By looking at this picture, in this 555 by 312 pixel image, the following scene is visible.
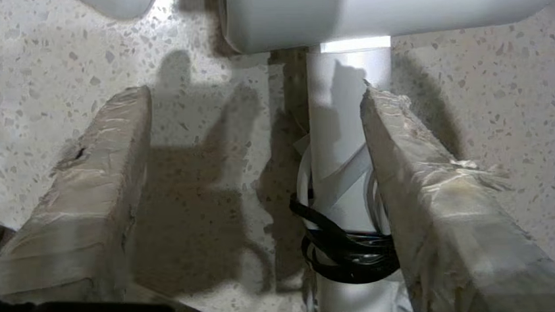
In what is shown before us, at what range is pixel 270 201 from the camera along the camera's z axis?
0.787 ft

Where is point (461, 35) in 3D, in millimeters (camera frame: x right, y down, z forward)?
(95, -63, 229)

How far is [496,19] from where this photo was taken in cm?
18.9

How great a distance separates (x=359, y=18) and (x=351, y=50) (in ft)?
0.05

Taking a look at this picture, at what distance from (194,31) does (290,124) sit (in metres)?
0.07

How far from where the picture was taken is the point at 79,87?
0.20 meters

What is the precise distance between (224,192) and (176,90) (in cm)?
6.2

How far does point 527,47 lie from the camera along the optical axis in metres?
0.24

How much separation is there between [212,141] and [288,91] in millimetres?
47

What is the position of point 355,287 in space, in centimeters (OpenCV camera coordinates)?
(3.3, 5.7, 19.3)

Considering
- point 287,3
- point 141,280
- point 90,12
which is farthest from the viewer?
point 141,280

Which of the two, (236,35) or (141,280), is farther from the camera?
(141,280)

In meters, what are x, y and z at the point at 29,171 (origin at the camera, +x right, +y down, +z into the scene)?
(-0.129, 0.008, 0.205)

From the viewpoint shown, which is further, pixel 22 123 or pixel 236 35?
pixel 22 123

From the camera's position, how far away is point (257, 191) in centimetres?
23.6

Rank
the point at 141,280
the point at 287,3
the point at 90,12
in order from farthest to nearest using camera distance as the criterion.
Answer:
the point at 141,280 > the point at 90,12 > the point at 287,3

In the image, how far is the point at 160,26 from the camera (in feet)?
0.64

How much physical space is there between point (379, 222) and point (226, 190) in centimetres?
8.6

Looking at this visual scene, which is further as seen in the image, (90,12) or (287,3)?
(90,12)

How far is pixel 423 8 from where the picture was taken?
0.17 m

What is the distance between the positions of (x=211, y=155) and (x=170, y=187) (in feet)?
0.09

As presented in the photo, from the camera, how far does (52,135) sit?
202mm

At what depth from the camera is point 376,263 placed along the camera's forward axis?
0.18m
